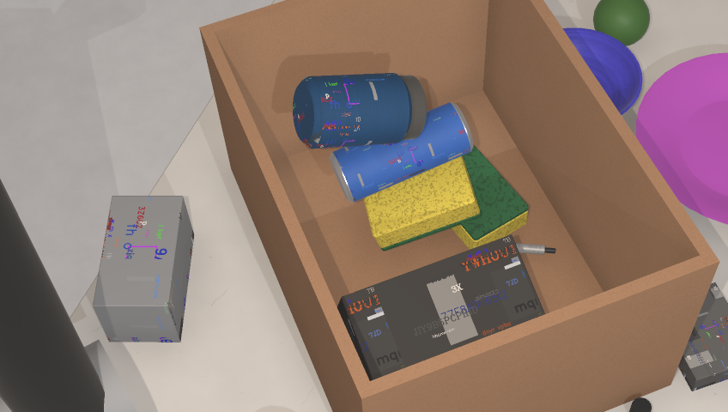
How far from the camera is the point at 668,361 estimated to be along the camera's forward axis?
3.469ft

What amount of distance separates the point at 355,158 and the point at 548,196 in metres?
0.218

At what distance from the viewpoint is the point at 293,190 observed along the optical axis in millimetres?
1246

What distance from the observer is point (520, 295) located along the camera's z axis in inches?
42.41

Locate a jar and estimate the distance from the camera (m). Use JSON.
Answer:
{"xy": [358, 110], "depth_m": 1.067}

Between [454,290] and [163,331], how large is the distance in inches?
11.14

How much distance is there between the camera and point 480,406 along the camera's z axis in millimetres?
971

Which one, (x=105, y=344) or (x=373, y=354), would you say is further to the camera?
(x=105, y=344)

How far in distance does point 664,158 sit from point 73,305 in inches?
43.32

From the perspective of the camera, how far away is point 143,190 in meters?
2.096

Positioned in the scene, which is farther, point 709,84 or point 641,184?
point 709,84

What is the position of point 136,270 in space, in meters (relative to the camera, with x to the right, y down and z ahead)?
(-0.213, 0.061, 1.117)

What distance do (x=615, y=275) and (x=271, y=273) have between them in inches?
13.28

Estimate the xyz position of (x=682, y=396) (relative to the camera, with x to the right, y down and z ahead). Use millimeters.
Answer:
(294, 176, 1102)

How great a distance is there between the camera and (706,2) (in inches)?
54.15

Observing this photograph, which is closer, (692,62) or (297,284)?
(297,284)

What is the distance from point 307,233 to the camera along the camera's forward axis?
1.215 m

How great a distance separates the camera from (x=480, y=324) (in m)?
1.067

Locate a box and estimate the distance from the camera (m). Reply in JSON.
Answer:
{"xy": [439, 307], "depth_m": 1.067}
